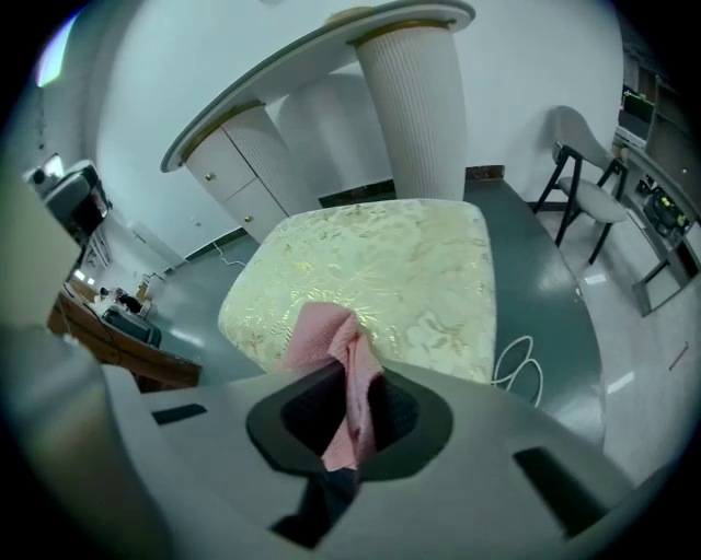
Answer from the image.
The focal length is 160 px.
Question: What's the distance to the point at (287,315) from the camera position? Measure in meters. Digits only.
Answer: 0.156

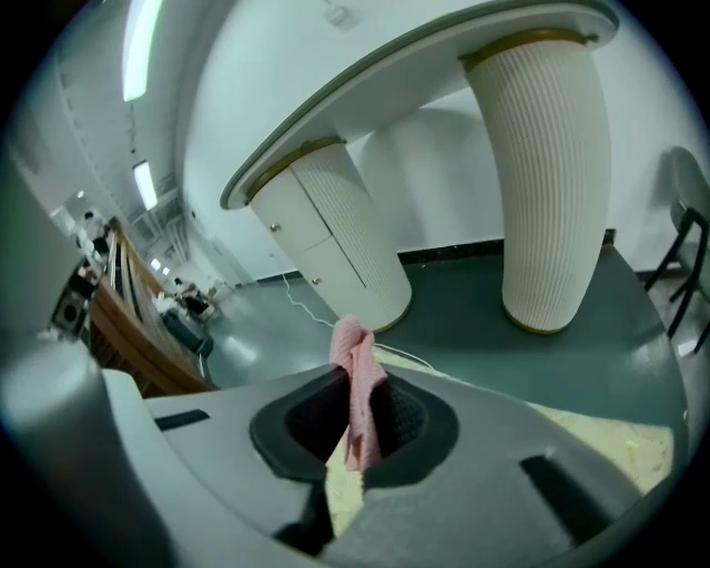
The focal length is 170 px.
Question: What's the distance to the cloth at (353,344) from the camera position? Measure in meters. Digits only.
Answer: 0.111

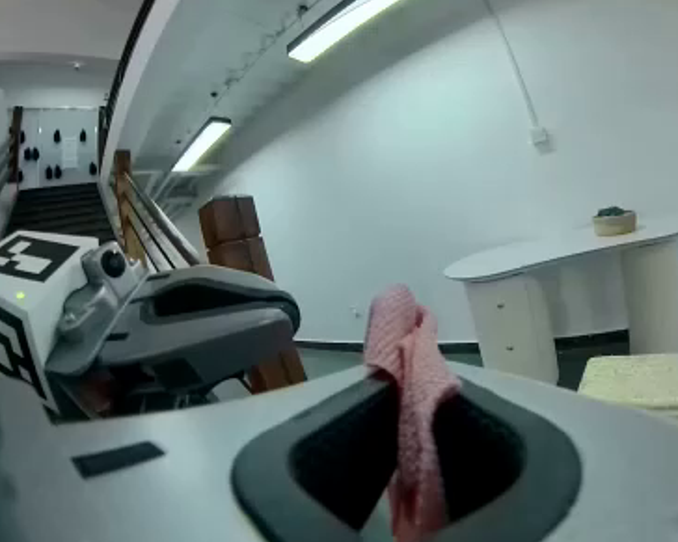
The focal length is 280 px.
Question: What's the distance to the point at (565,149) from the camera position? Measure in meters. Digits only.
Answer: 1.134

